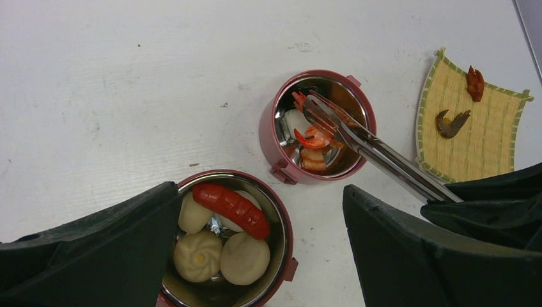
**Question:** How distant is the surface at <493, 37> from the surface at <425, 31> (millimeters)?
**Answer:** 170 mm

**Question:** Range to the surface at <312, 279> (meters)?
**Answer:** 0.38 m

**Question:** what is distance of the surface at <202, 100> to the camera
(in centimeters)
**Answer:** 38 cm

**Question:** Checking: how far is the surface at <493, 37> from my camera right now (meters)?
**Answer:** 0.55 m

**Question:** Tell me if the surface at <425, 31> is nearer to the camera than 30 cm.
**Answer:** no

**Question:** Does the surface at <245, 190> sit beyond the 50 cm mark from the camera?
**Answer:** no

